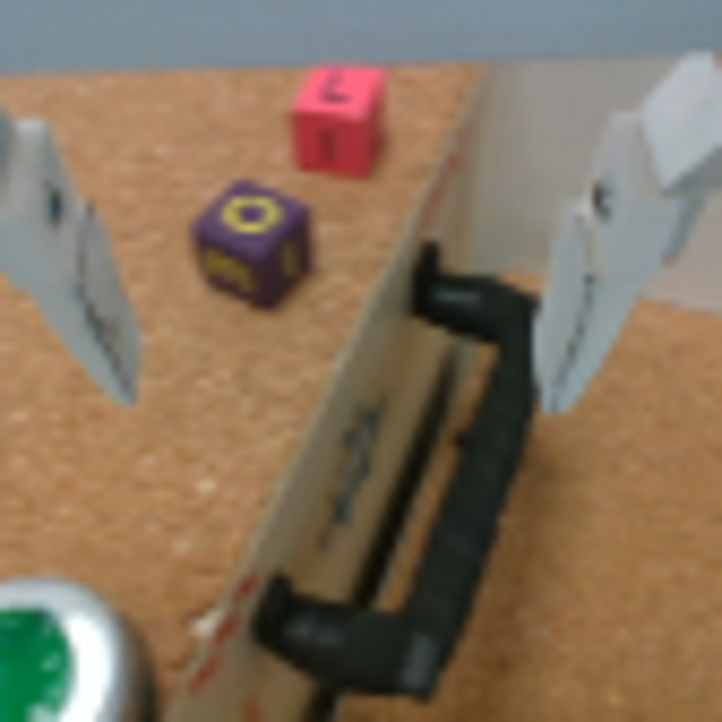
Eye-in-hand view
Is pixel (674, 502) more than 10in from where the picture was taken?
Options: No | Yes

Yes

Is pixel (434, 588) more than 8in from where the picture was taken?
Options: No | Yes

Yes

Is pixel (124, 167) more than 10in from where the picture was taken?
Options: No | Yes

Yes

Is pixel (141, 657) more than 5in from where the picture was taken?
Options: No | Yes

Yes

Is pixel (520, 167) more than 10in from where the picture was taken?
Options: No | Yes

Yes

